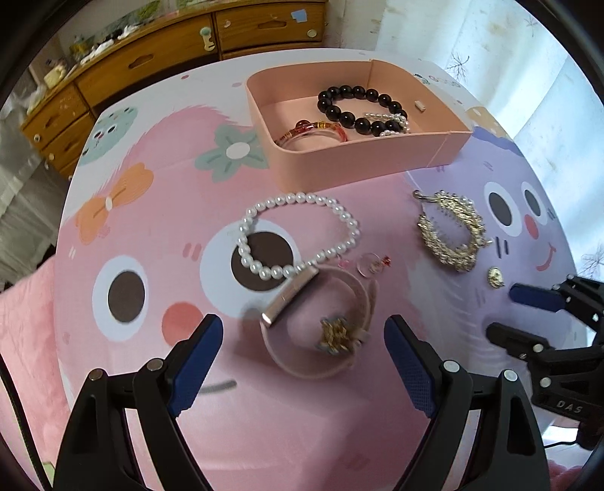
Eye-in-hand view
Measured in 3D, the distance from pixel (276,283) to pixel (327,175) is 3.2 inches.
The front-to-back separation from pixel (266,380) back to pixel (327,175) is 1.1 inches.
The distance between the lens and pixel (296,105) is 8.0 inches.
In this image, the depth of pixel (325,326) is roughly 5.2 inches.
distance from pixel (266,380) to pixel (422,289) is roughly 4.7 inches
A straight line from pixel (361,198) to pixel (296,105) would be 5.0 inches long.
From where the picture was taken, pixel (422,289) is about 5.8 inches away.
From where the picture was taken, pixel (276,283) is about 5.8 inches away.
